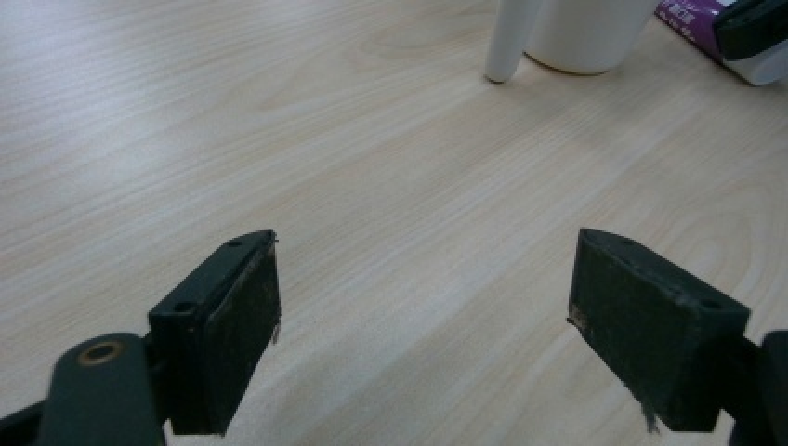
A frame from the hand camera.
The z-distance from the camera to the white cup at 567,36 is 21.9 cm.
